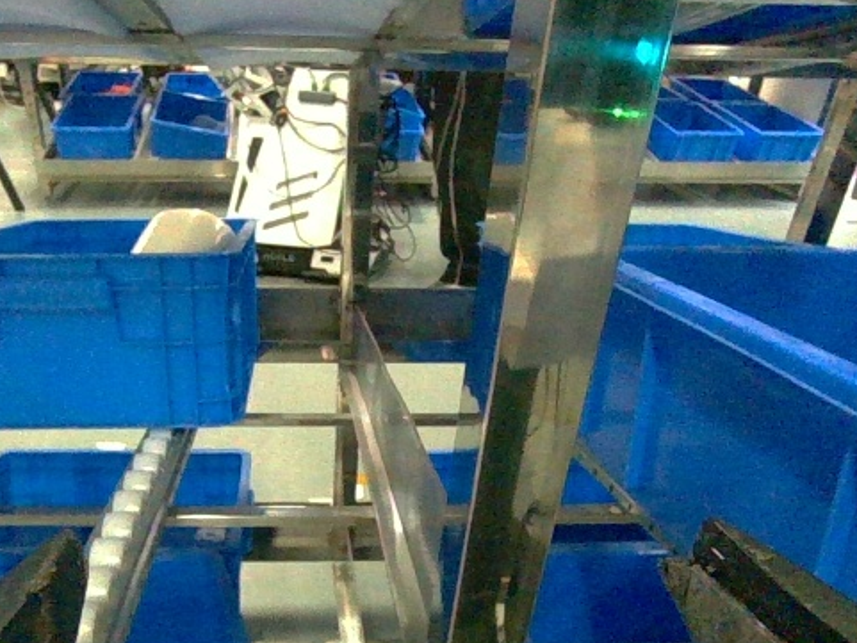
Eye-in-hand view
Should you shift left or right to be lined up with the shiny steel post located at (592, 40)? Should be right.
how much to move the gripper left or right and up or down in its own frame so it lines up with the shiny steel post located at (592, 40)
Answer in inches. It's 2.7in right and 2.1in up in the gripper's frame.
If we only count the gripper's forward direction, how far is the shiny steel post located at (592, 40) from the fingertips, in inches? 6.2in from the fingertips.
